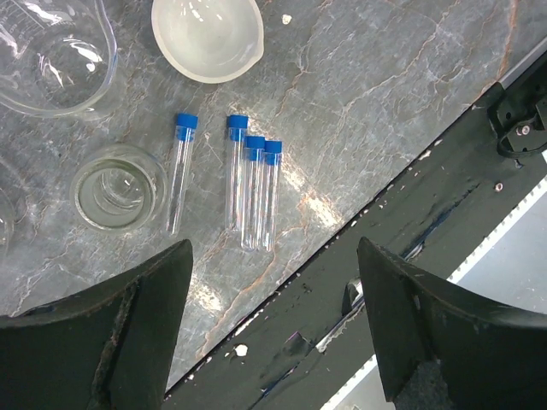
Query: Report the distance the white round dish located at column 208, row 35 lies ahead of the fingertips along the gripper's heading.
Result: About 132 millimeters.
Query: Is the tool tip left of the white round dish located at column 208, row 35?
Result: No.
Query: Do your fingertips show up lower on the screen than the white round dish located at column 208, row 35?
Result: Yes.
